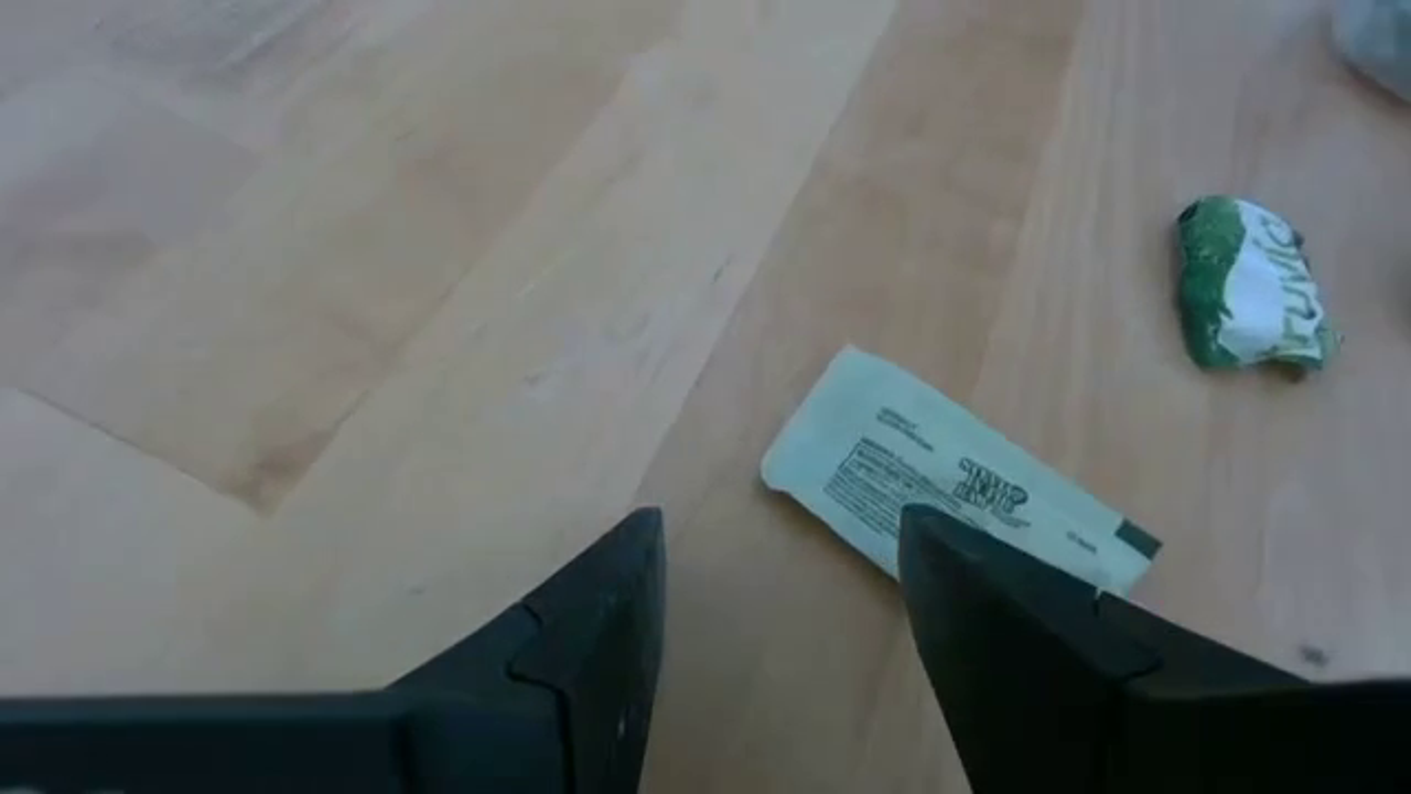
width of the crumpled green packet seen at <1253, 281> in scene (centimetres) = 3.0
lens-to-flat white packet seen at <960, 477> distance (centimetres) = 12.0
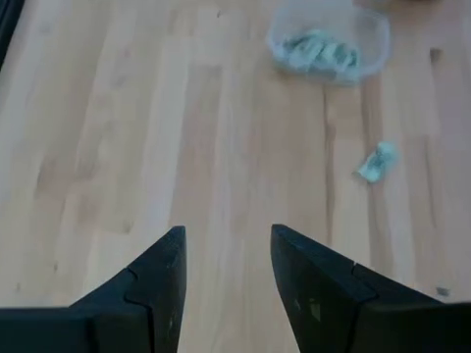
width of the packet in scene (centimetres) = 2.7
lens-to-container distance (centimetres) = 41.9
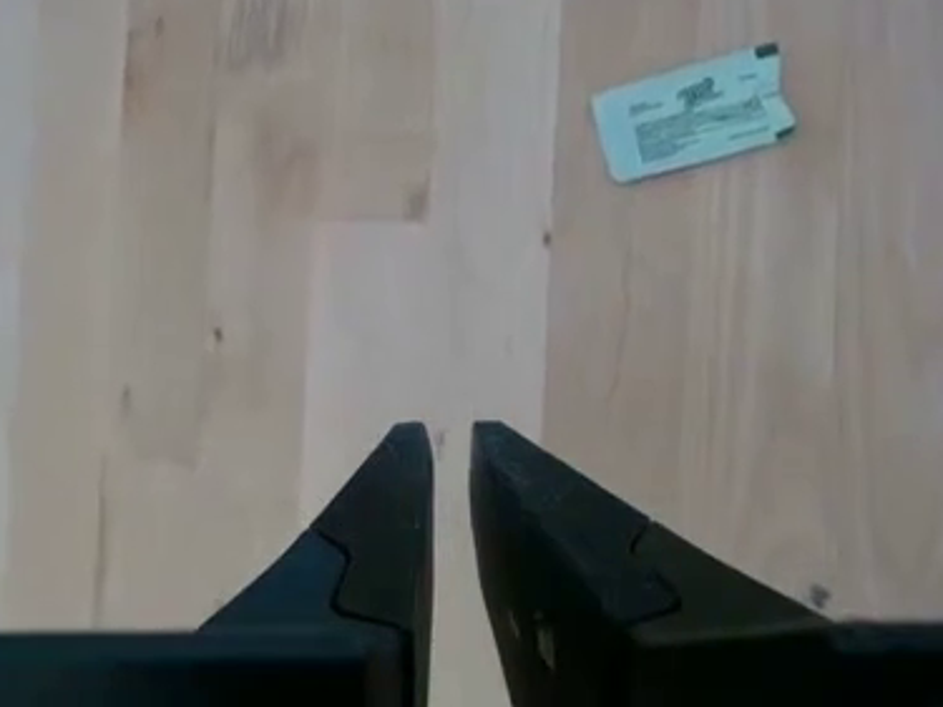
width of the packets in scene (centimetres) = 3.5
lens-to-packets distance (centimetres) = 28.2
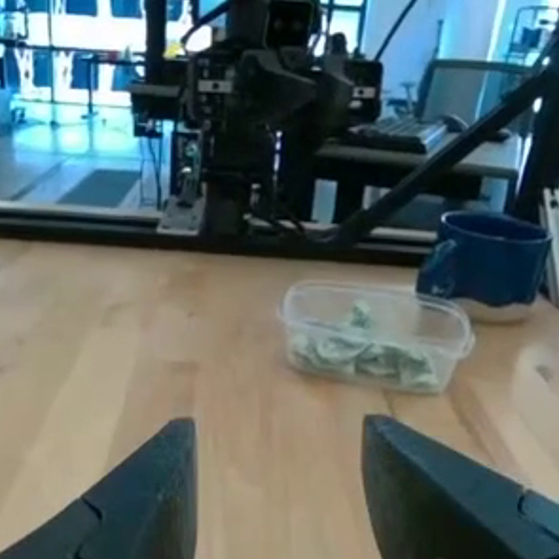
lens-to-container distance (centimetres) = 45.8
